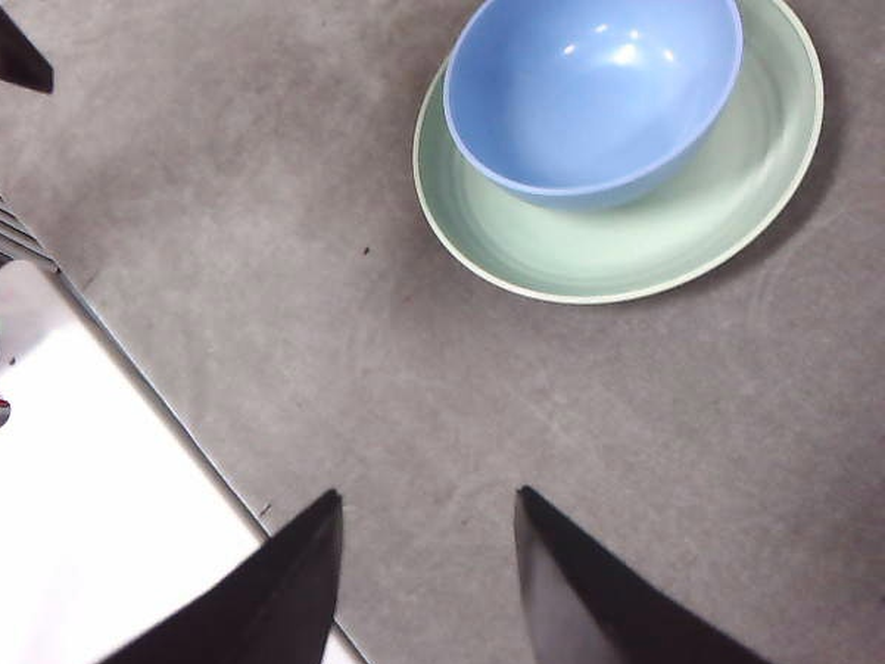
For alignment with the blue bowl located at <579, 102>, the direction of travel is right.
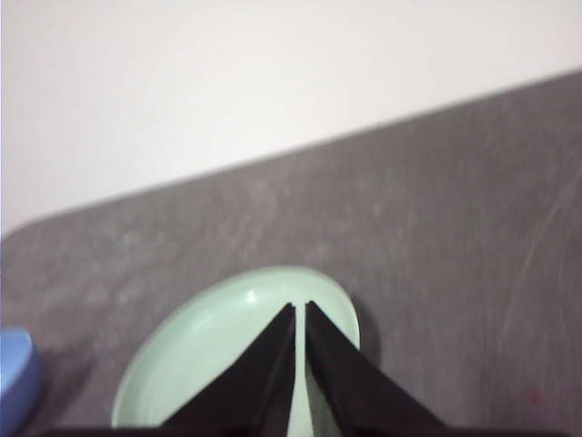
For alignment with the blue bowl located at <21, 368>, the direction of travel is left.
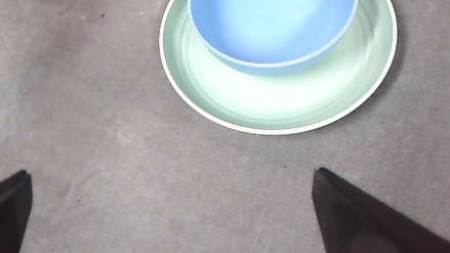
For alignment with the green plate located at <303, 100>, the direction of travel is right.
